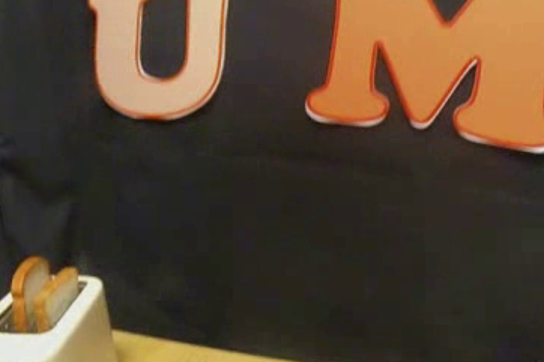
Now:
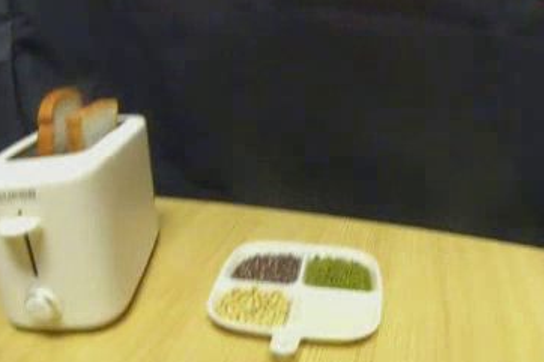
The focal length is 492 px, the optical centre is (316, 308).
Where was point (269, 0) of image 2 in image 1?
[216, 146]
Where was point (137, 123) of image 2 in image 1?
[95, 288]
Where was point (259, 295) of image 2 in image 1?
out of view
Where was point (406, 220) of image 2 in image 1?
[340, 351]
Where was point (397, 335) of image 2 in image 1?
out of view
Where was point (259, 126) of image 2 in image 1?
[210, 266]
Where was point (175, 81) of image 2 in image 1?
[137, 215]
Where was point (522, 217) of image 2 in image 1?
[444, 348]
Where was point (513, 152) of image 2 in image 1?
[433, 292]
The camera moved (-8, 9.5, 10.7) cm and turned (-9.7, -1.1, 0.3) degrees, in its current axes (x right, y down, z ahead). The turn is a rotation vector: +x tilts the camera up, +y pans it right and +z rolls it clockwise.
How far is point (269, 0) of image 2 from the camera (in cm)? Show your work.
Same point in image 1: (216, 146)
Lens distortion: too large to triangulate
Depth ≈ 55.3 cm
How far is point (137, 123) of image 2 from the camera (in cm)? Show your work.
Same point in image 1: (95, 288)
Lens distortion: too large to triangulate
Depth ≈ 46.1 cm
